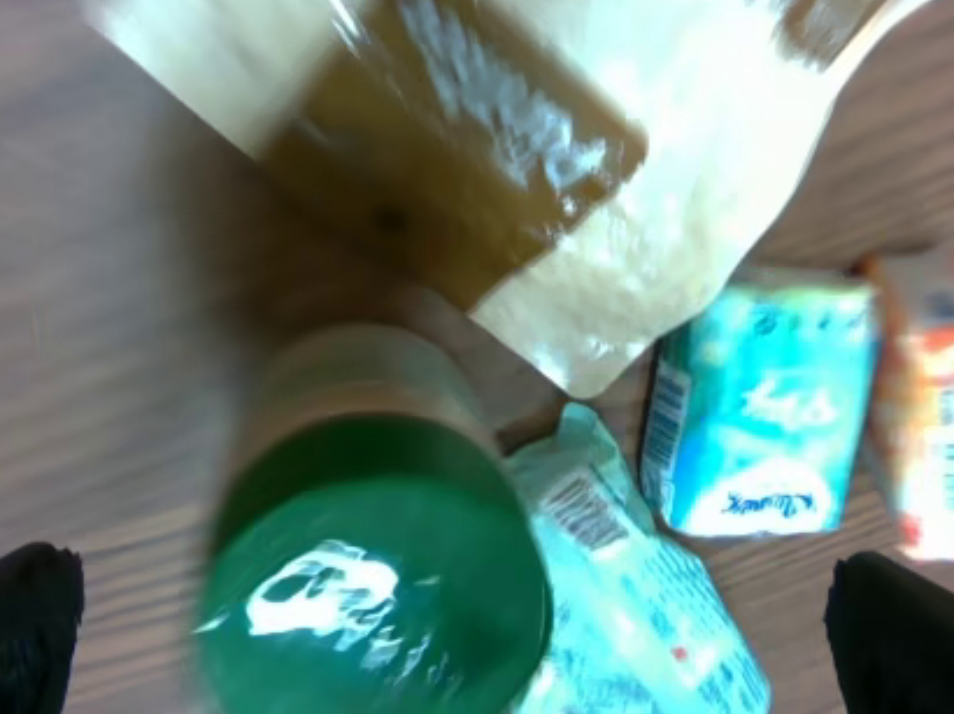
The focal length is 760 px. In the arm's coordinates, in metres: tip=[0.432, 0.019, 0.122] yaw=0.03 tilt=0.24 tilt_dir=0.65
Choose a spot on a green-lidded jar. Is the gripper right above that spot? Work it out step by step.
Green-lidded jar: pixel (375, 584)
Going straight down, the gripper lands at: (419, 424)
Gap right in the picture ≈ -0.011 m
Gap up in the picture ≈ -0.024 m
Picture right, in the arm's axes = (cos(yaw), sin(yaw)) = (cos(0.03), sin(0.03)) = (1.000, 0.030)
Picture up, in the arm's axes = (-sin(yaw), cos(yaw)) = (-0.030, 1.000)
Move = gap right · picture right + gap up · picture up = -0.011 · (1.000, 0.030) + (-0.024) · (-0.030, 1.000) = (-0.010, -0.024) m
New position = tip + move = (0.432, 0.019) + (-0.010, -0.024) = (0.422, -0.005) m
Distance to move = √((-0.010)² + (-0.024)²) = 0.026 m
Lined up (within 0.02 m)? 0.026 ≥ 0.02, so no
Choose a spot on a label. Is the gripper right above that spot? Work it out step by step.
Label: pixel (454, 152)
Going straight down, the gripper lands at: (419, 424)
Gap right in the picture ≈ 0.014 m
Gap up in the picture ≈ 0.046 m
Picture right, in the arm's axes = (cos(yaw), sin(yaw)) = (cos(0.03), sin(0.03)) = (1.000, 0.030)
Picture up, in the arm's axes = (-sin(yaw), cos(yaw)) = (-0.030, 1.000)
Move = gap right · picture right + gap up · picture up = 0.014 · (1.000, 0.030) + 0.046 · (-0.030, 1.000) = (0.013, 0.046) m
New position = tip + move = (0.432, 0.019) + (0.013, 0.046) = (0.445, 0.065) m
Distance to move = √(0.013² + 0.046²) = 0.048 m
Lined up (within 0.02 m)? 0.048 ≥ 0.02, so no
